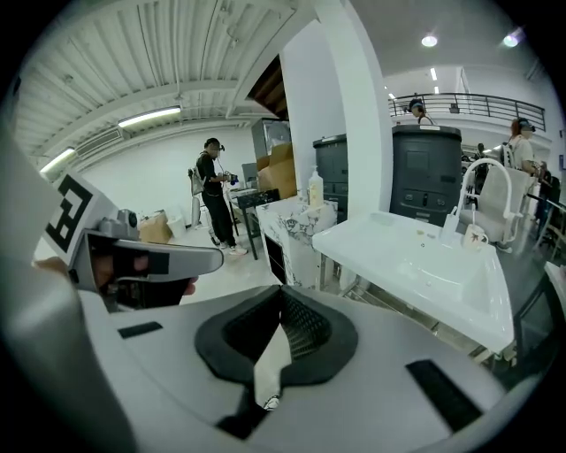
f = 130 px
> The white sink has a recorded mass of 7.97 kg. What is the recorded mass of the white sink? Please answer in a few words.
7.97 kg
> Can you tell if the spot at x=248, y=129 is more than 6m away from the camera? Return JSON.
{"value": false}
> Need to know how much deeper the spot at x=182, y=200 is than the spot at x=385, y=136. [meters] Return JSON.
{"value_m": 2.50}
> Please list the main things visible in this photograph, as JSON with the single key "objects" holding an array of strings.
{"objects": ["gripper", "white sink", "white faucet", "pump bottle", "large dark bins", "cardboard boxes", "people", "white pillar", "ceiling lights", "railing", "black and white marker"]}
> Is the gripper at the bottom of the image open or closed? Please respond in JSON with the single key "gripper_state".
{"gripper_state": "closed"}
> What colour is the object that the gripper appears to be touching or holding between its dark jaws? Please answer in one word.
White
